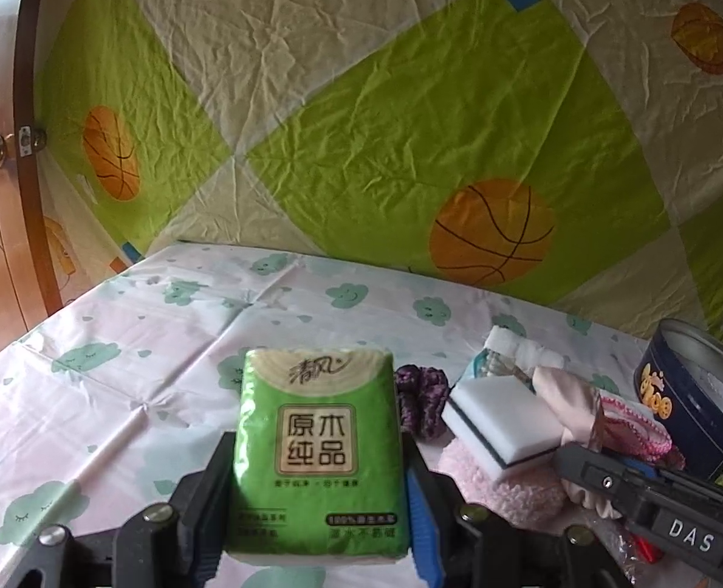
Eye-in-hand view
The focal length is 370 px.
A string stretched from the spot at pixel column 468, row 463 to the cloud-print tablecloth at column 85, row 419 would measure 256 mm.
A string stretched from the purple scrunchie at column 422, row 398 to the green tissue pack at column 319, row 450 would measure 157 mm.
A string stretched from the white sponge at column 501, row 422 to the spot at pixel column 475, row 203 would measure 288 mm.
A string stretched from the spot at pixel column 208, row 394 to the spot at pixel column 0, row 317 would measure 761 mm.
A string stretched from the spot at pixel column 454, row 329 to the spot at pixel column 262, row 458 would measure 321 mm.
